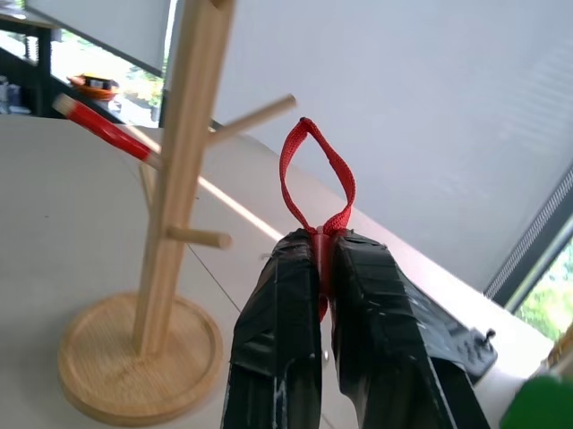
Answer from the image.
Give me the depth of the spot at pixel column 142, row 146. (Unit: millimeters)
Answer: 192 mm
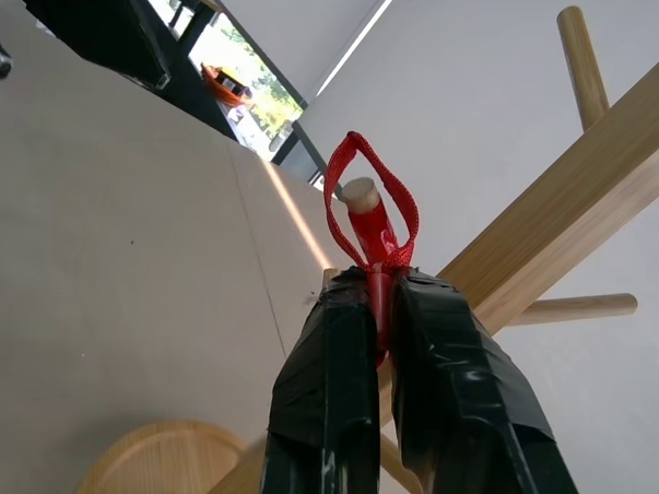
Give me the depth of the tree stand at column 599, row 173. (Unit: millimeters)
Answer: 111 mm
